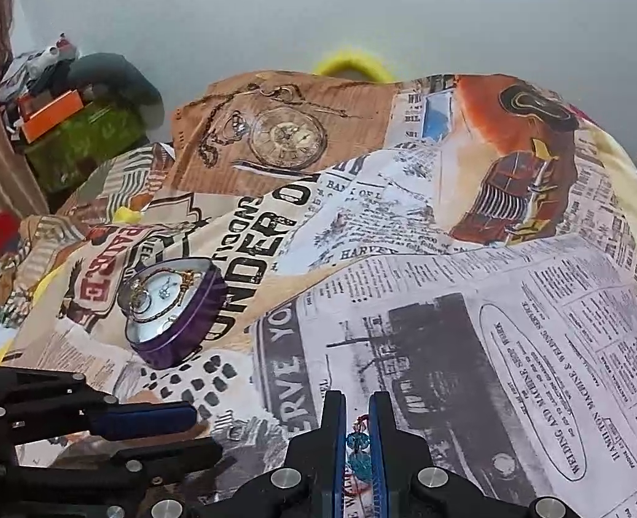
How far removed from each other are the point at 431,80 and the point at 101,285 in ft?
2.320

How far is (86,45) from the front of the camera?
1417 mm

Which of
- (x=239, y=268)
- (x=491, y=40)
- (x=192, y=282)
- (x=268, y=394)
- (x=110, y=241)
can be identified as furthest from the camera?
(x=491, y=40)

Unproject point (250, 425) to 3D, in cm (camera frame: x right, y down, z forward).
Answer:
(-3.8, 8.9, 19.0)

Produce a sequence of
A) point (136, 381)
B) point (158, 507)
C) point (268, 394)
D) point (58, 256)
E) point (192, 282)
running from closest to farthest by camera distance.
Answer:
point (158, 507) < point (268, 394) < point (136, 381) < point (192, 282) < point (58, 256)

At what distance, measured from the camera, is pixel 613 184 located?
38.7cm

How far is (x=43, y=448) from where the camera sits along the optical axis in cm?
22.3

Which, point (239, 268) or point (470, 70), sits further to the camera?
point (470, 70)

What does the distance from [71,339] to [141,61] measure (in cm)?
161.7

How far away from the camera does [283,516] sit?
0.210ft

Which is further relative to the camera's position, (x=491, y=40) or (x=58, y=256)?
(x=491, y=40)

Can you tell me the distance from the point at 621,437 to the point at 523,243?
197 mm

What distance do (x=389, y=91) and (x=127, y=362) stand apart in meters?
0.679

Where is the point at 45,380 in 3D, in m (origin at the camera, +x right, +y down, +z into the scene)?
(-0.147, 0.057, 0.156)

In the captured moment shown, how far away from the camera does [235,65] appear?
138.9 cm

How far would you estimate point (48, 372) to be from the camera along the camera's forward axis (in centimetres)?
16.2

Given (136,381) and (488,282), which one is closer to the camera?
(488,282)

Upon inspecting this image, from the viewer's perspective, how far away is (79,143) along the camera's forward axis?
1.320 metres

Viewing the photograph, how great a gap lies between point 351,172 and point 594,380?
1.074 feet

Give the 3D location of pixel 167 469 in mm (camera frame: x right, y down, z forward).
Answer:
(-67, 87, 136)

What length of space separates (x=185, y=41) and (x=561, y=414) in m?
1.710

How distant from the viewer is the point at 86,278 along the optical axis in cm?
36.9

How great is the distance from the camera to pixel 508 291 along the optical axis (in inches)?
9.72
